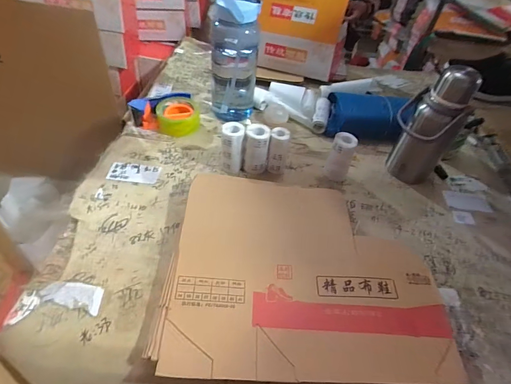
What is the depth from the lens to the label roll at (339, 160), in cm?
65.9
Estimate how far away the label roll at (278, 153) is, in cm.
65.8
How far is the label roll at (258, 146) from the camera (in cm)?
66.2
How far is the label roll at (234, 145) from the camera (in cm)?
65.5
